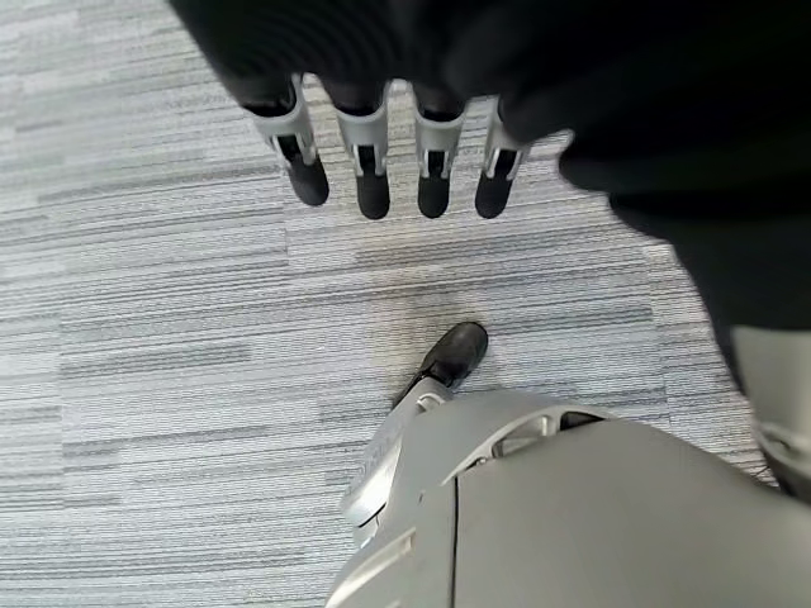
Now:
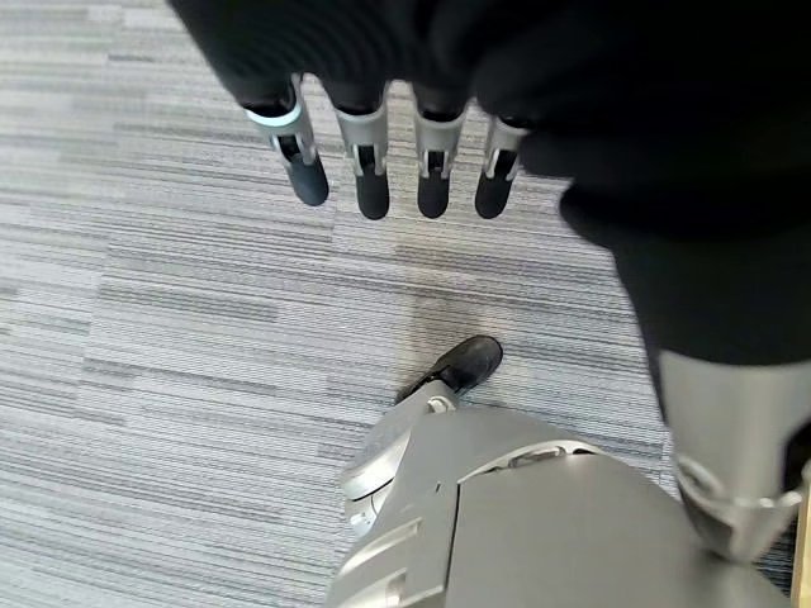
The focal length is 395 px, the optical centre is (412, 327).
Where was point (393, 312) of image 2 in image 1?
[368, 320]
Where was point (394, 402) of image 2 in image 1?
[390, 411]
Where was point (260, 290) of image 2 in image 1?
[227, 331]
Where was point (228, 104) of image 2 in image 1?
[150, 148]
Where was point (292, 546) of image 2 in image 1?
[322, 583]
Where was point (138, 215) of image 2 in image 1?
[83, 284]
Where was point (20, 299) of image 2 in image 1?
out of view
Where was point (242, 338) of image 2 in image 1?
[220, 384]
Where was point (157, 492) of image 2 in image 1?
[170, 563]
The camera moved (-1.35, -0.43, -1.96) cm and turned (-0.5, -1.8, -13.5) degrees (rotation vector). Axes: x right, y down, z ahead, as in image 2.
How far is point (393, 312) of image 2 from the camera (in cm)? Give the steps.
In image 1: (368, 320)
Lens distortion: small
With the camera's turn undone = (368, 320) rotated by (0.5, 1.8, 13.5) degrees = (384, 308)
Parallax in x = 384 − 393 = -9 px, too small to triangulate
Depth ≈ 62.7 cm
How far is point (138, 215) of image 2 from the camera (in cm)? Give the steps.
In image 1: (83, 284)
Lens distortion: small
With the camera's turn undone = (83, 284) rotated by (0.5, 1.8, 13.5) degrees = (122, 209)
Parallax in x = 122 − 138 = -16 px
Pixels from centre = 122 − 412 = -290 px
Depth = (focal length × move right − pixels from centre × move ahead) / parallax = (395 × (-1.35) − (-290) × (-1.96)) / (-16) = (-533.25 − 568.4) / (-16) = -1101.65 / (-16) = 68.9 cm
